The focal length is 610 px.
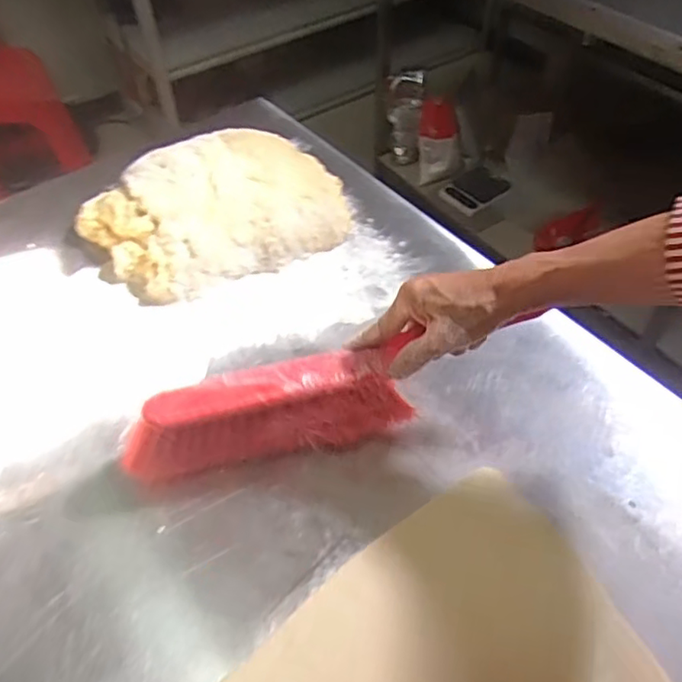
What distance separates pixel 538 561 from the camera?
1.574 feet

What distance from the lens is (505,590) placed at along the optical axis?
47.3 centimetres

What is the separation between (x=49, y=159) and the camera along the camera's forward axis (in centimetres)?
196.4

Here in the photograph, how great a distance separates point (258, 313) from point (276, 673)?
0.359m

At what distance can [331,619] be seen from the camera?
1.557 feet

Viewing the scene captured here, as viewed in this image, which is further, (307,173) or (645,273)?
(307,173)

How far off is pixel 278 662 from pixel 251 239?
0.438m

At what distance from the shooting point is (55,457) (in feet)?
1.908

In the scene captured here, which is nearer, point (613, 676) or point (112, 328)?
point (613, 676)

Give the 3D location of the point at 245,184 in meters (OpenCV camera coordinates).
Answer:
(-0.113, -0.185, 0.723)

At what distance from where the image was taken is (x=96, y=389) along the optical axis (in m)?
0.672

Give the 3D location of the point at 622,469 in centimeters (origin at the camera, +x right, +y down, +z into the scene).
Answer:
(25.5, 11.6, 55.4)

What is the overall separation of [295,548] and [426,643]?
0.127 meters

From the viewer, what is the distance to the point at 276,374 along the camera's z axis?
520 millimetres

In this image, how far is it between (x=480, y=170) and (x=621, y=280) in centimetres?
153.1

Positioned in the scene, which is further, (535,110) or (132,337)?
(535,110)

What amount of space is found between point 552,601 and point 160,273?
0.507 meters

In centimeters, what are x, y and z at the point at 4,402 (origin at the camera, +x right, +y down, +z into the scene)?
(-36.6, 6.7, 66.4)

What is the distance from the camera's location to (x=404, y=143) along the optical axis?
1.928 m

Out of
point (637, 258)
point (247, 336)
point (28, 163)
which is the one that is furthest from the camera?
point (28, 163)

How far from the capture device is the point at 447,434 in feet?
1.904

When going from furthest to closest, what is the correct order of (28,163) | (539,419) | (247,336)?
1. (28,163)
2. (247,336)
3. (539,419)

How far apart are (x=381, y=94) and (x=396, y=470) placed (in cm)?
157.4
